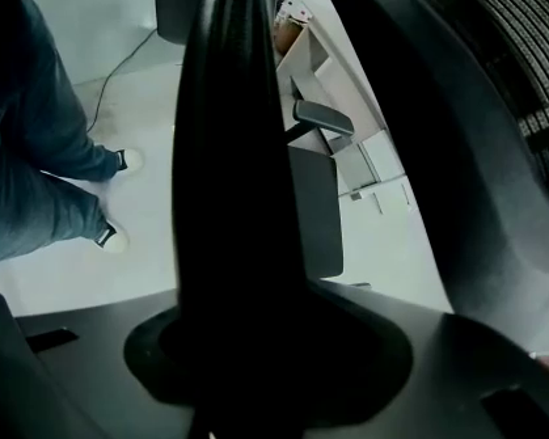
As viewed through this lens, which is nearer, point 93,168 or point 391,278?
point 93,168

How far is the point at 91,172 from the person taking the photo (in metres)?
0.636

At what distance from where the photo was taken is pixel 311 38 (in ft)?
2.595

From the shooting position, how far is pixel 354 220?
1446 mm

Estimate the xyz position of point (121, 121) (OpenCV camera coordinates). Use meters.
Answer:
(-0.843, -0.506, 0.819)

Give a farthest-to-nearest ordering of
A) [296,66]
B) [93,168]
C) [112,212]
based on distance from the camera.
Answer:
1. [296,66]
2. [112,212]
3. [93,168]

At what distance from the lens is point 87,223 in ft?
1.995

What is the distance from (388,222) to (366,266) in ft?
1.633

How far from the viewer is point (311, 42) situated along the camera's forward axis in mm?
822

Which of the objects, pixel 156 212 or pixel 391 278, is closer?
pixel 156 212

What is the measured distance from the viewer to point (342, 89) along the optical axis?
101.6cm

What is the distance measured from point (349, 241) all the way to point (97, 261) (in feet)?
4.935

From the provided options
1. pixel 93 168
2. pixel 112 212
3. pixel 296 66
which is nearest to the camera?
pixel 93 168

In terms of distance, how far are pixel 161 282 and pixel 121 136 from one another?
2.564 feet

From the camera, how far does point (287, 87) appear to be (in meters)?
1.159

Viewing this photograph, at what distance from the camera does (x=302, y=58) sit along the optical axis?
94.5 cm

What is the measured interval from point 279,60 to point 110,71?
98.2 centimetres

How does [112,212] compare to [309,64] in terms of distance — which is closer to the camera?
[112,212]

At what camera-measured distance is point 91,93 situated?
0.606m

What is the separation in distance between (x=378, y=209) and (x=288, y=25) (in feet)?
5.103

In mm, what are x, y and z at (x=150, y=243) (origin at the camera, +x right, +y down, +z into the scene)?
(-593, 130, 862)

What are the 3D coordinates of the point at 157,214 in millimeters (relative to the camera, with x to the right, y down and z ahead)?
(-573, -11, 891)

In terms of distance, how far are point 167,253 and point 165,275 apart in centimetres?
10.7
